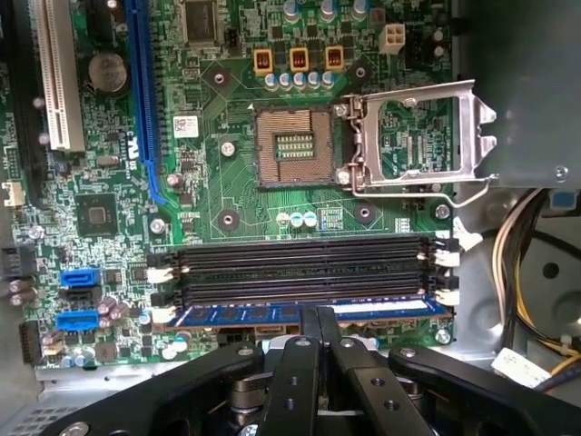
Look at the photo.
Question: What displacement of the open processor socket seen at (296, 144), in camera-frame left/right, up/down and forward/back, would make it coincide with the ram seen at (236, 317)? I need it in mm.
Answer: 31 left, 91 down, 8 back

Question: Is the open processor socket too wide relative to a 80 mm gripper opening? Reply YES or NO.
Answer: NO

